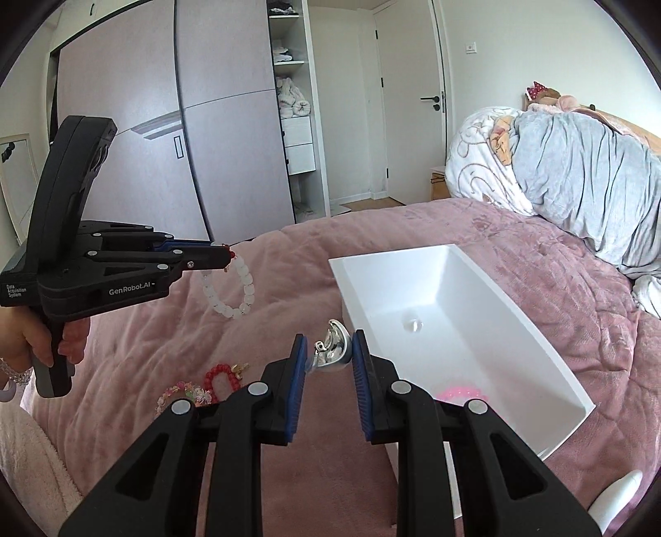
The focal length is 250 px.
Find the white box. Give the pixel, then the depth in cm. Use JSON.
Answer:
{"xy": [474, 289], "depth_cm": 28.0}

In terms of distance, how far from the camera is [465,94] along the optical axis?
3.932ft

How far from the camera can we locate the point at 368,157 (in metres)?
2.318

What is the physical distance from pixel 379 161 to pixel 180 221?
1916mm

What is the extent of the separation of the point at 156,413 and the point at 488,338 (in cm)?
41.8

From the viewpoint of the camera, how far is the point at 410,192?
85.84 inches

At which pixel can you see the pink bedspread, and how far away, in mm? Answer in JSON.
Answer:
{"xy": [144, 330], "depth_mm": 339}

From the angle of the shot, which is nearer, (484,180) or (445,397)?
(445,397)

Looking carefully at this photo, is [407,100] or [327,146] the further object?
[327,146]

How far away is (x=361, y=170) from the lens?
238.3cm

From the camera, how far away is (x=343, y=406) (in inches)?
9.74

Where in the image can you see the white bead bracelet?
[229, 289]

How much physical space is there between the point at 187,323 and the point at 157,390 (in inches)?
5.24

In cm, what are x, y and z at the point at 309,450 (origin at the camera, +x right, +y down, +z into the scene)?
(-2.1, 17.4, 20.7)

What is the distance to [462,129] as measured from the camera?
0.727m

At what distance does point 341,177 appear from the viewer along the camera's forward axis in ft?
7.653

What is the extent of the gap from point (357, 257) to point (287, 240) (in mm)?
235

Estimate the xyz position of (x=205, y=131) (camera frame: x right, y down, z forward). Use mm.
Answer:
(-745, -852, 1210)

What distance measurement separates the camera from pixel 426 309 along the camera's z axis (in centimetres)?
36.7

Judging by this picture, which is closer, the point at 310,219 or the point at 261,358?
the point at 261,358
